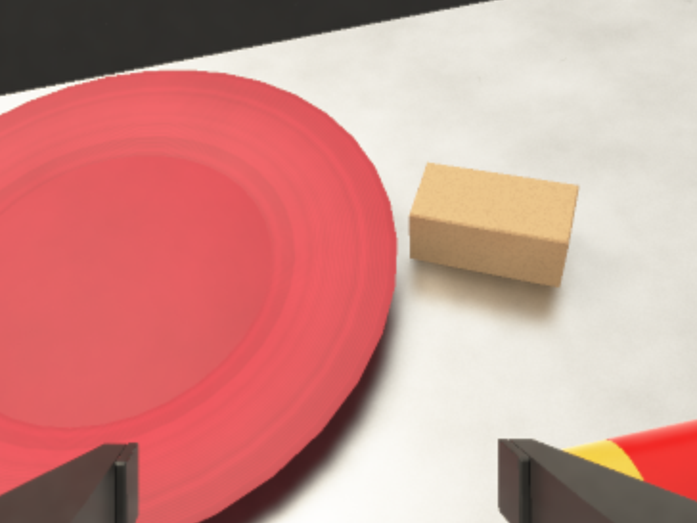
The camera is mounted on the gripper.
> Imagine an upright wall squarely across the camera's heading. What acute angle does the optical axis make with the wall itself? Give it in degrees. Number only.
38
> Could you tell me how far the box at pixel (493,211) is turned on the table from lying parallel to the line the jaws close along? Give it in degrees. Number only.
22
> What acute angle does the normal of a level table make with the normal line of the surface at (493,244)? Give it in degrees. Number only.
90
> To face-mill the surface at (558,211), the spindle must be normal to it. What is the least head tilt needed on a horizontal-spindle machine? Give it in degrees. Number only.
90
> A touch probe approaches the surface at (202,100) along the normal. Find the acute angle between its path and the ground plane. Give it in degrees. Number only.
80
